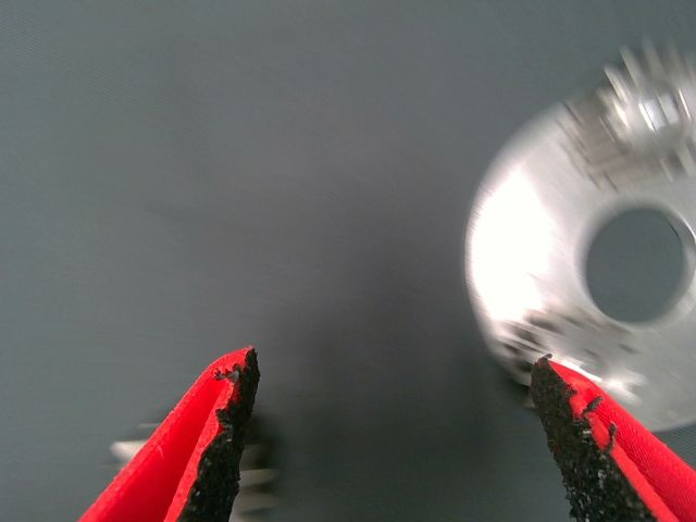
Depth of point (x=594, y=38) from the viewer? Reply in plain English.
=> Somewhere near 188 millimeters.
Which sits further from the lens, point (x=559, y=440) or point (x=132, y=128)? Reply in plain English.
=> The more distant is point (x=132, y=128).
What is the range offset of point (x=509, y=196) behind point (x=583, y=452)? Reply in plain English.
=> I'd say 101 millimeters.
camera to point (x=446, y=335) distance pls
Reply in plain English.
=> The depth is 185 millimeters.
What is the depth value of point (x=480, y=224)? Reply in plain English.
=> About 180 millimeters from the camera.
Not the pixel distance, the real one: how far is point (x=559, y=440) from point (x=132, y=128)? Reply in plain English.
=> roughly 189 millimeters
